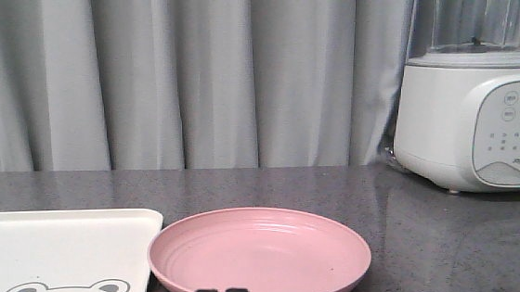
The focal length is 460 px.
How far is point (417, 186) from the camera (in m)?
0.673
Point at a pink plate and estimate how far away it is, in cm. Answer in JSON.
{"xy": [298, 260], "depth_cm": 44.0}
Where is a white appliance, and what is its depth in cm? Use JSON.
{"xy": [457, 138], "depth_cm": 58.9}
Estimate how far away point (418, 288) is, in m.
0.399
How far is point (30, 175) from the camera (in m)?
0.775
